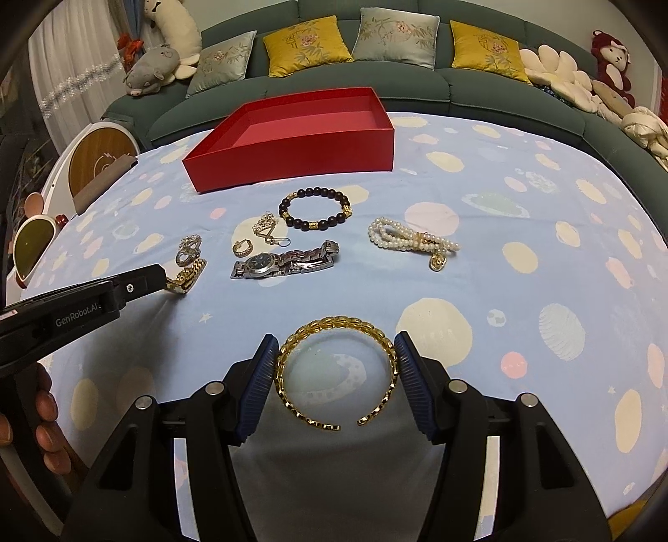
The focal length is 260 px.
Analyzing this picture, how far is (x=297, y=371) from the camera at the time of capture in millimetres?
139

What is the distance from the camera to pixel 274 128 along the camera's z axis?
15.34 inches

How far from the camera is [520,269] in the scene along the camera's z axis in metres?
0.16

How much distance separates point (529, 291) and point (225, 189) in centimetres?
32.3

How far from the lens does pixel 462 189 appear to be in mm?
228

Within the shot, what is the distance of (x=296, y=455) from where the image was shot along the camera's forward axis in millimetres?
106

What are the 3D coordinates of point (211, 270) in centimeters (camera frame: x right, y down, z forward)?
(-10.2, 0.0, 19.6)

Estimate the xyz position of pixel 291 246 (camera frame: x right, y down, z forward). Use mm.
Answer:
(-34, -19, 203)

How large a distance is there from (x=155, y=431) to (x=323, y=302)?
0.13 metres

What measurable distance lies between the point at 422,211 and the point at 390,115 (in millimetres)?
273

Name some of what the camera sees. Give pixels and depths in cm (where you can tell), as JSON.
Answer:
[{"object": "open gold cuff bangle", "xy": [336, 367]}, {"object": "dark bead bracelet", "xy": [317, 209]}, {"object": "silver watch", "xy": [284, 263], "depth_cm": 18.6}, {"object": "green sofa", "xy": [418, 88], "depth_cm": 71.8}, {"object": "pearl bracelet", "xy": [411, 240]}, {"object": "blue planet-print cloth", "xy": [501, 292], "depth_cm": 15.3}]

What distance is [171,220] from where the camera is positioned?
0.25 metres

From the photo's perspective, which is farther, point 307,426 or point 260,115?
point 260,115

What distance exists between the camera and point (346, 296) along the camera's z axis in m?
0.17

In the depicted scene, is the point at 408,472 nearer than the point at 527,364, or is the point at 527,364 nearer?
the point at 408,472

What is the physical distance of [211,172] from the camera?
257mm

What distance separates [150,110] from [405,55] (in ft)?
4.36

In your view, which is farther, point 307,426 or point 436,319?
point 436,319
